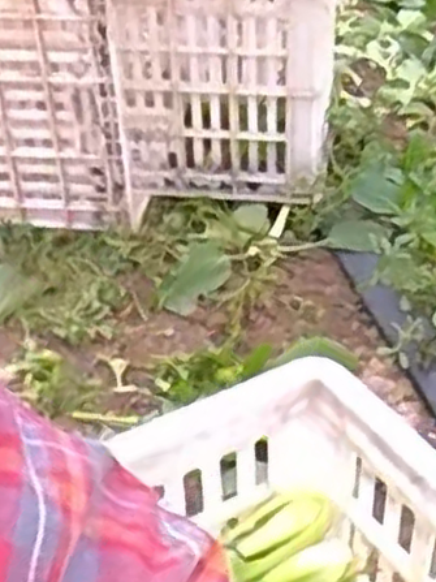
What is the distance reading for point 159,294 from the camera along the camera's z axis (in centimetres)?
111.6

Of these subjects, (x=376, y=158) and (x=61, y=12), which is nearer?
(x=61, y=12)

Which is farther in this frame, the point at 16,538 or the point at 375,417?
the point at 375,417

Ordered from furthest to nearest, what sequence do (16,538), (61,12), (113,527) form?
(61,12) > (113,527) > (16,538)

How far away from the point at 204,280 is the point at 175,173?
0.732 feet

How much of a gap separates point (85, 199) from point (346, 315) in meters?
0.39

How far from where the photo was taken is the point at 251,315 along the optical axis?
1.09 metres

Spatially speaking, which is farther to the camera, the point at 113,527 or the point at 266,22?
the point at 266,22

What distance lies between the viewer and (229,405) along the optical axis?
536mm

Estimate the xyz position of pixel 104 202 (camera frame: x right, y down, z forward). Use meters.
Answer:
(-0.149, -0.117, 1.227)

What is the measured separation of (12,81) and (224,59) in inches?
10.87

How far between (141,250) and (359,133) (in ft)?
1.44

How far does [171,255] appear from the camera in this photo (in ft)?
3.94

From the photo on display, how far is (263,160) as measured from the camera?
1.26 m

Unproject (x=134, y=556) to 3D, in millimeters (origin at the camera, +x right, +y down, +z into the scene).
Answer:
(-27, 88, 301)

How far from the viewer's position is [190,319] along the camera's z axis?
110.0 centimetres

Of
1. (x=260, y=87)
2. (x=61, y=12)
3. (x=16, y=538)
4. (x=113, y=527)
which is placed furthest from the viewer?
(x=260, y=87)

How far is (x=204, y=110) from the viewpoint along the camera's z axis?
1.25 meters

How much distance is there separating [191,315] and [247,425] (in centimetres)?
56.0

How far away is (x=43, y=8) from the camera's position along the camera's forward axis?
1093 millimetres

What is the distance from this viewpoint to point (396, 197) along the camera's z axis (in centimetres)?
122.4

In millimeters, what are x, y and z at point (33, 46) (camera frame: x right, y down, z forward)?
(-226, -300, 1151)

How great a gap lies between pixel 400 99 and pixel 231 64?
495mm
